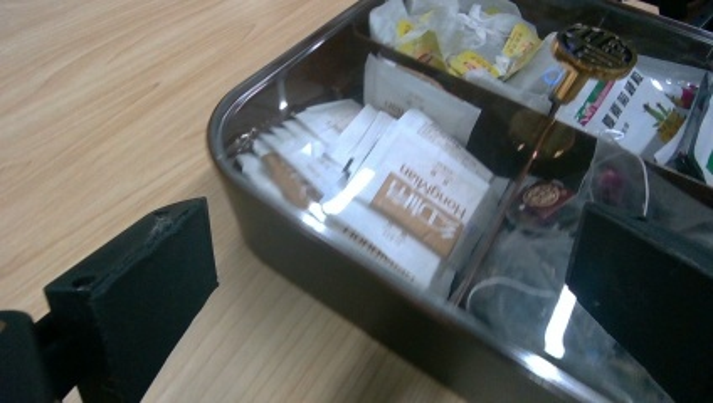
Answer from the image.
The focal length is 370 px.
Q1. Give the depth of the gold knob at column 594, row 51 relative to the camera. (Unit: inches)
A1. 5.8 inches

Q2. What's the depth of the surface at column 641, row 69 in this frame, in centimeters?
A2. 24.0 centimeters

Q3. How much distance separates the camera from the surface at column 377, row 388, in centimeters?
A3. 15.5 centimeters

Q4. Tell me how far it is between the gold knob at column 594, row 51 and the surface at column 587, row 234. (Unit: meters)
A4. 0.106 meters

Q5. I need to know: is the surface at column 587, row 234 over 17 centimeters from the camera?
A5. no

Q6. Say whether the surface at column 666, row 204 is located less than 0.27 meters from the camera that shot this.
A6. yes

